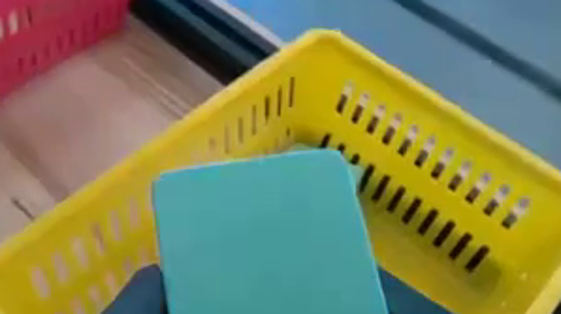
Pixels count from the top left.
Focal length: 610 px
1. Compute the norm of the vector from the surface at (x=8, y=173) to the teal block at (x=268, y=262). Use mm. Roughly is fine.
185 millimetres
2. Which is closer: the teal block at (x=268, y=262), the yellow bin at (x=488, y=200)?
the teal block
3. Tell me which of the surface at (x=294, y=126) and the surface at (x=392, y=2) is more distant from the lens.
the surface at (x=392, y=2)
